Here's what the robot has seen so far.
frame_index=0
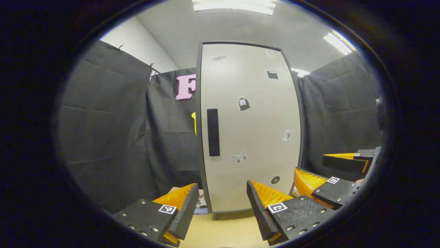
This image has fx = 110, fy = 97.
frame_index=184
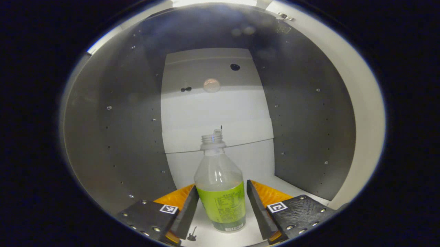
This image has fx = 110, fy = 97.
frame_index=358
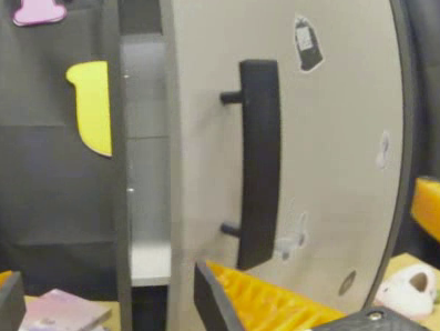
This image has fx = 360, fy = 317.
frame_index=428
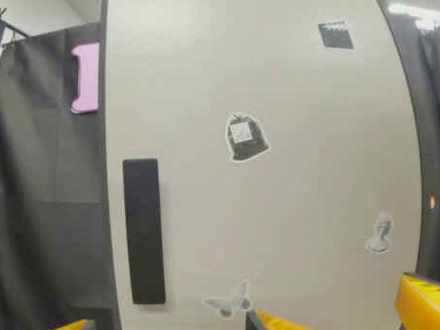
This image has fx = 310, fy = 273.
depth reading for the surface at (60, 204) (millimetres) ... 926
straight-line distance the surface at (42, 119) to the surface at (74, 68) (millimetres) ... 246
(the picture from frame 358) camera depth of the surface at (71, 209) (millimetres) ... 974
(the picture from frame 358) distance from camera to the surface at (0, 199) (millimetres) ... 917
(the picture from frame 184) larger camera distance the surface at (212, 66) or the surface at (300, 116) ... surface at (212, 66)
